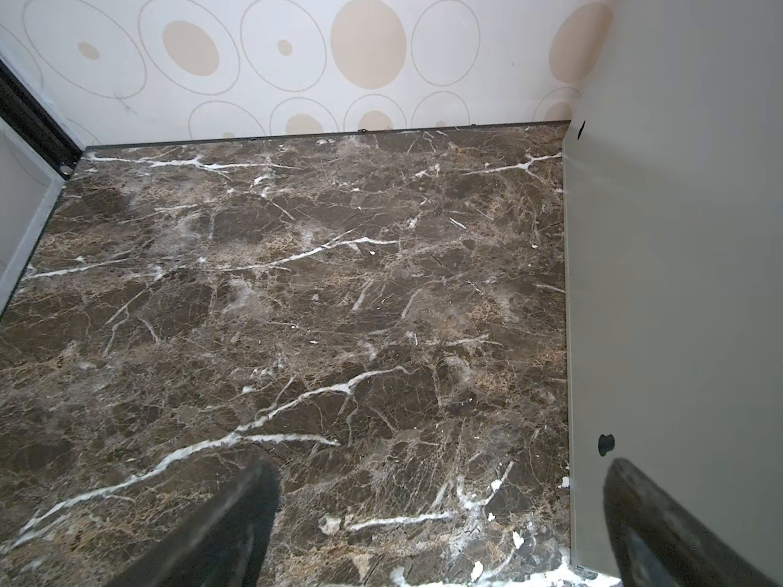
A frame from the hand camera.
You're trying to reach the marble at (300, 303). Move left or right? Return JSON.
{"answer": "left"}
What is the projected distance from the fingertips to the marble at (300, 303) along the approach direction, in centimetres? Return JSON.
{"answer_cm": 25.5}
